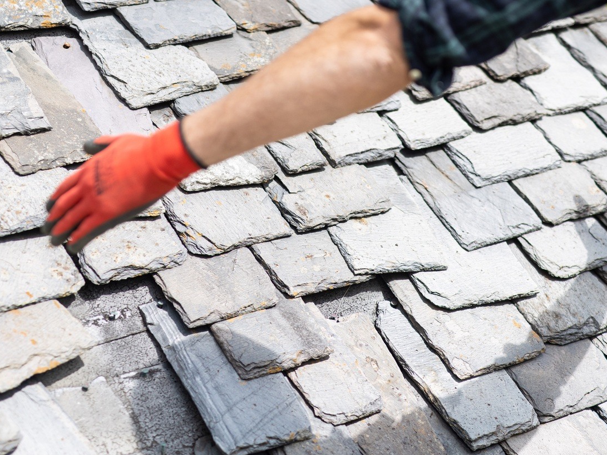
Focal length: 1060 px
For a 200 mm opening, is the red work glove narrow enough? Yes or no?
yes

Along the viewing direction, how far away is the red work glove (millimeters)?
1099

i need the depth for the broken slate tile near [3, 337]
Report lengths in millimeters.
1188

